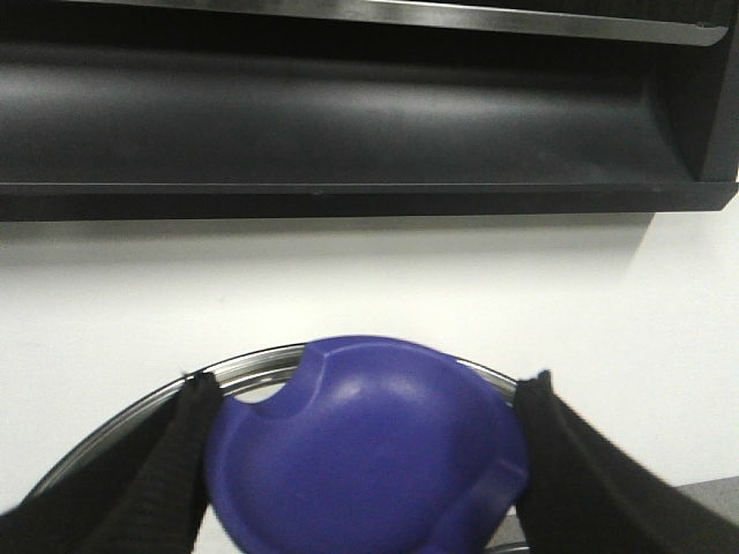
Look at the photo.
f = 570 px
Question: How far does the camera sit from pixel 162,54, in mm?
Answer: I'd estimate 352 millimeters.

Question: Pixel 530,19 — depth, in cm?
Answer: The depth is 36.1 centimeters.

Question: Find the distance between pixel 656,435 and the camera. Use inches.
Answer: It's roughly 22.1 inches from the lens.

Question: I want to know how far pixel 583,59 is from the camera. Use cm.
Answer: Somewhere near 42.5 centimeters.

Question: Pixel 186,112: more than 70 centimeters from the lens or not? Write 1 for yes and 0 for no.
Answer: 0

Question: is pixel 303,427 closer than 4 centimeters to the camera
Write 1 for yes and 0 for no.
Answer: 0

